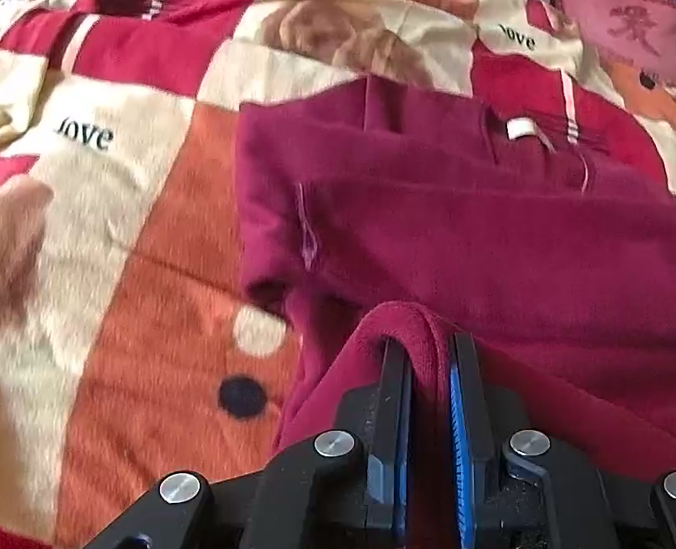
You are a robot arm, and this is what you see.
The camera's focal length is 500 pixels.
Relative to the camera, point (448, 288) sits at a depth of 30.8 cm.
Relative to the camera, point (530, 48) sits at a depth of 54.7 cm.
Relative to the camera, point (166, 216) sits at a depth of 31.0 cm.
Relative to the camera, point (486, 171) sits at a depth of 35.2 cm.
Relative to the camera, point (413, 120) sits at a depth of 35.9 cm.
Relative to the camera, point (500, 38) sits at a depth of 53.7 cm.
